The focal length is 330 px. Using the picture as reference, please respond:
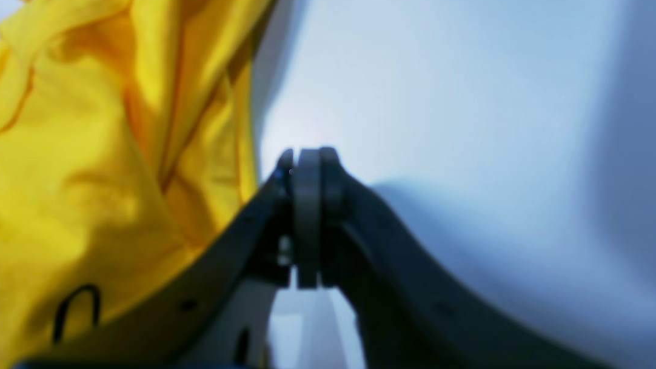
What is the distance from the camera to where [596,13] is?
13.4cm

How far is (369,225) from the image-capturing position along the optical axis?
81mm

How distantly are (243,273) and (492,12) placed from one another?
146mm

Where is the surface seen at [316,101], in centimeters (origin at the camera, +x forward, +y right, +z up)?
(16.0, -0.6, 4.0)

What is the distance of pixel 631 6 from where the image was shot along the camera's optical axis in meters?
0.13

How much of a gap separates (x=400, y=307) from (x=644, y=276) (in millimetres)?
113

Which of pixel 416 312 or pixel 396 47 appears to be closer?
pixel 416 312

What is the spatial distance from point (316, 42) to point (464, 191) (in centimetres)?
9.8

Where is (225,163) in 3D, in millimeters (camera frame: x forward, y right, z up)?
(167, -52, 11)

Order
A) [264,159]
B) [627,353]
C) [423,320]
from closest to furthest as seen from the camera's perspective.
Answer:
1. [423,320]
2. [627,353]
3. [264,159]

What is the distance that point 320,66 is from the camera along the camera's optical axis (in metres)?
0.16

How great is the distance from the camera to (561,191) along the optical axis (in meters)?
0.13

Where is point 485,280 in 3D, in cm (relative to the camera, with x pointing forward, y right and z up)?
(13.1, 6.1, -3.8)

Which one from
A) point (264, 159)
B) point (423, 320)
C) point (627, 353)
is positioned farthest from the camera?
point (264, 159)

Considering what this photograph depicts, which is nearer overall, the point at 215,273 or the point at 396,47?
the point at 215,273

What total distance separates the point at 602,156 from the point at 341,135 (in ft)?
0.33

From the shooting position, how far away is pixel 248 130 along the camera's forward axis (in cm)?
16.7

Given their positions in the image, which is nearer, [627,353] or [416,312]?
[416,312]

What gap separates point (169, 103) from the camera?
0.550 feet

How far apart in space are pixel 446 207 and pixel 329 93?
0.07 meters

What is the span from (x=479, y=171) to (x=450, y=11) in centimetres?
7.1

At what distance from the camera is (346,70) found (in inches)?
6.21

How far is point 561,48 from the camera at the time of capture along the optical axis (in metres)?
0.14
